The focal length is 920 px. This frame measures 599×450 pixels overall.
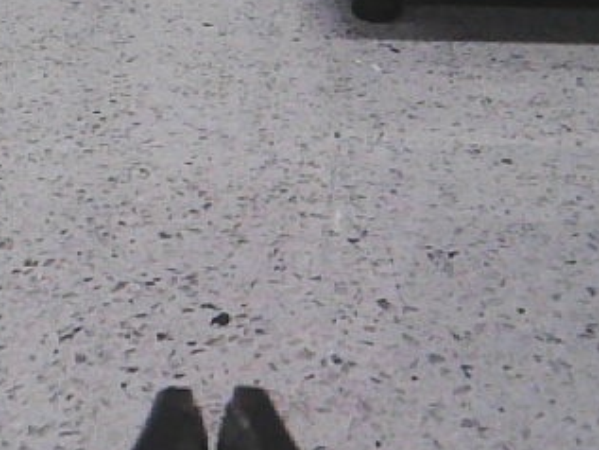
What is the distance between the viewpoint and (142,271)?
21.1 cm

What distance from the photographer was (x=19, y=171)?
240 mm

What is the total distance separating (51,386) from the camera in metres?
0.182

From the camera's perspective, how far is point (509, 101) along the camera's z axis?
0.283 meters

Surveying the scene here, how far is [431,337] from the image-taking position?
0.200 metres

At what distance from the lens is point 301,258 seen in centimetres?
21.8

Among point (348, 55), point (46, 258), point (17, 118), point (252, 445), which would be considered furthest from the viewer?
point (348, 55)

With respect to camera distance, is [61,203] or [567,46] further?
[567,46]

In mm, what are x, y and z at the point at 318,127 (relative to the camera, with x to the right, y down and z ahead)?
(5, -28, 266)

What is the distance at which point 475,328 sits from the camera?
0.669ft

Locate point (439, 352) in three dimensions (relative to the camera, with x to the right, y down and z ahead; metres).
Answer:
(0.029, 0.026, 0.197)

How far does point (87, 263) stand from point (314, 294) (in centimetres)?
5.3

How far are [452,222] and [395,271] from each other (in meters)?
0.025

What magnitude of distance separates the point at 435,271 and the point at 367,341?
29mm

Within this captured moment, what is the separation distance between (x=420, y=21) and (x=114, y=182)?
5.48 inches

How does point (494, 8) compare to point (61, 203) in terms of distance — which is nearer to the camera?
point (61, 203)

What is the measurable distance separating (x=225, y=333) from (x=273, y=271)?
0.076 ft

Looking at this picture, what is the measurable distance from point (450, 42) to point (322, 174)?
94mm

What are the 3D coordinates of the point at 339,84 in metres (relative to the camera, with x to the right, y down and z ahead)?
(0.012, -0.044, 0.288)

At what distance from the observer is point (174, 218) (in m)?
0.228

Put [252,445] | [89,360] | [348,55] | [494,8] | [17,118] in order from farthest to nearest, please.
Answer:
1. [494,8]
2. [348,55]
3. [17,118]
4. [89,360]
5. [252,445]

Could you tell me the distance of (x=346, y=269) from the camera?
216mm

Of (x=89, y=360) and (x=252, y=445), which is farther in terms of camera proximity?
(x=89, y=360)
